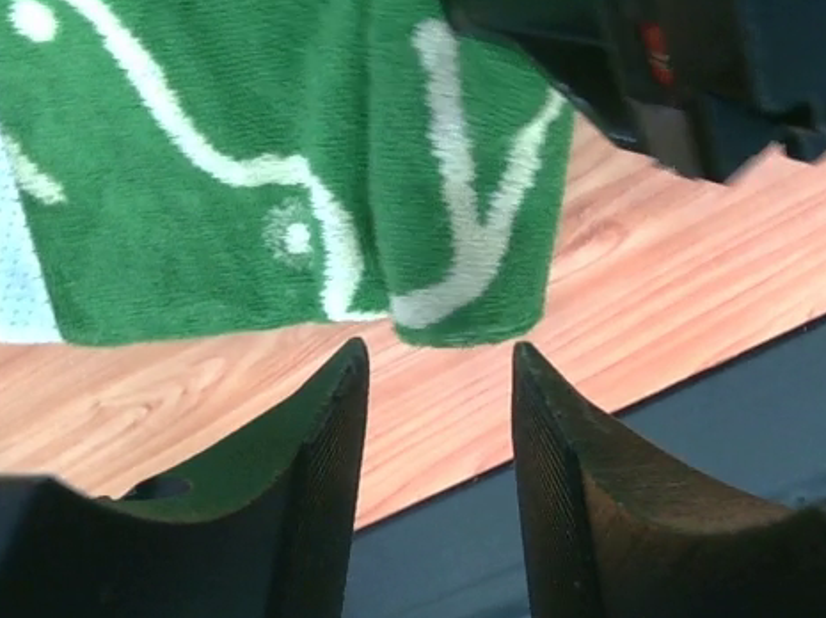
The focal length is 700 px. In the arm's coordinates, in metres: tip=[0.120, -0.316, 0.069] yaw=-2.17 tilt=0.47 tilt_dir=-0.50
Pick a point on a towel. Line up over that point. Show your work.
Towel: at (176, 103)
Going straight down, the gripper lands at: (443, 323)
Error right in the image ~ -0.069 m
Error up in the image ~ 0.049 m
Image right, in the arm's axes = (cos(yaw), sin(yaw)) = (cos(-2.17), sin(-2.17)) = (-0.564, -0.826)
Image up, in the arm's axes = (-sin(yaw), cos(yaw)) = (0.826, -0.564)
Move = error right * image right + error up * image up = -0.069 * (-0.564, -0.826) + 0.049 * (0.826, -0.564) = (0.079, 0.029) m
New position = tip + move = (0.120, -0.316) + (0.079, 0.029) = (0.199, -0.287) m
Length of the move = sqrt(0.079**2 + 0.029**2) = 0.084 m
Lined up before the move (within 0.02 m)? 0.084 >= 0.02, so no
